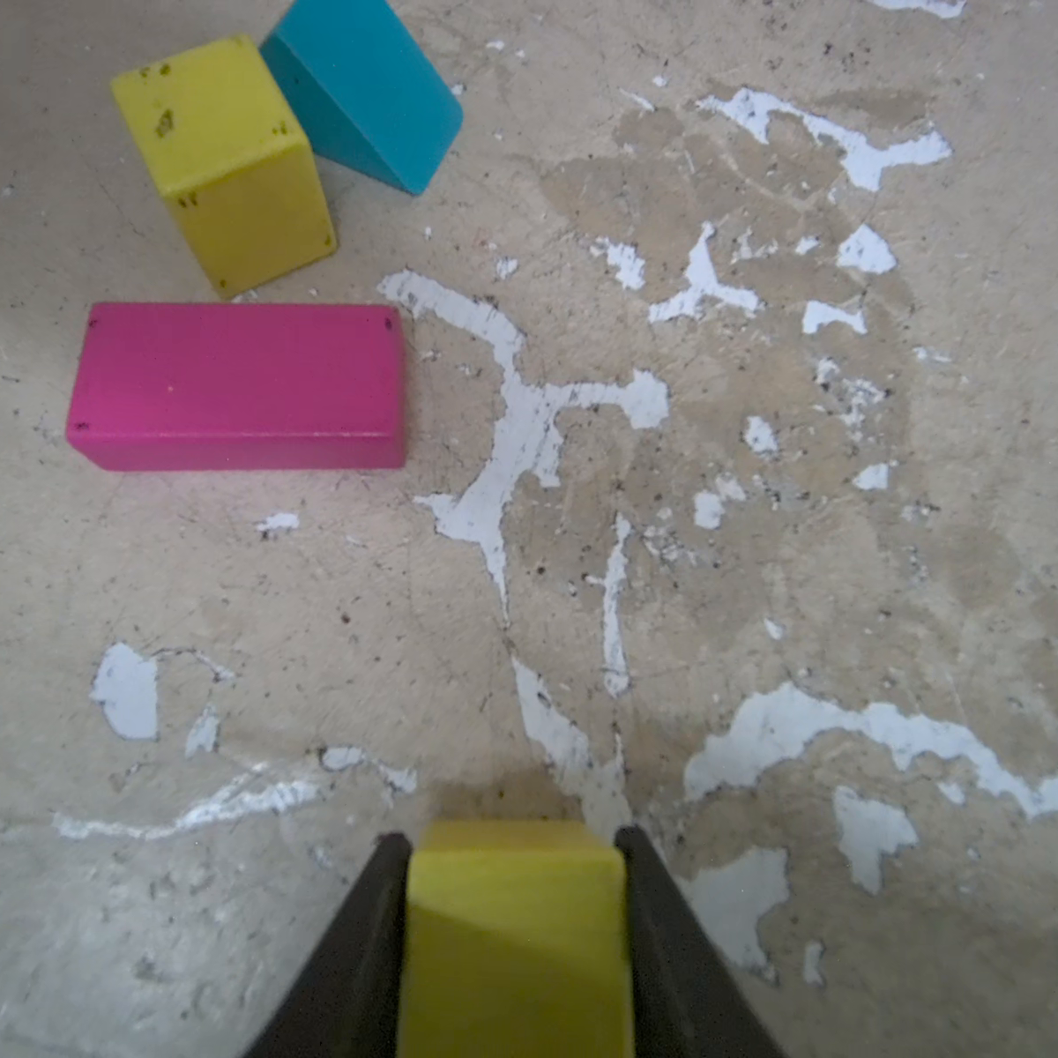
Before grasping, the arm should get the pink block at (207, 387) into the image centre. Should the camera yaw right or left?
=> left
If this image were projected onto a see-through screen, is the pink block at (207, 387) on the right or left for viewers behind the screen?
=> right
